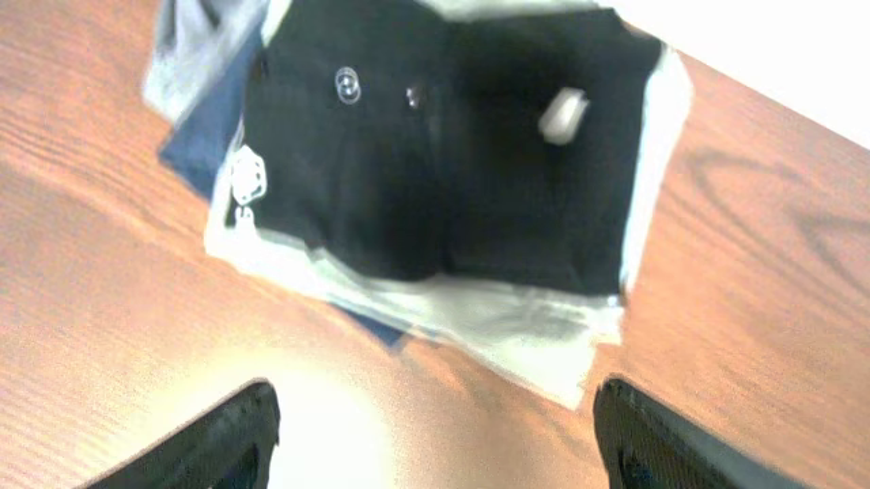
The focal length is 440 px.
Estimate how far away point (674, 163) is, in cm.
37.1
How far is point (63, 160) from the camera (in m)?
0.308
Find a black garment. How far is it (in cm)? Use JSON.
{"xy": [424, 184], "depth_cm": 24.2}
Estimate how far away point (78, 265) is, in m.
0.296
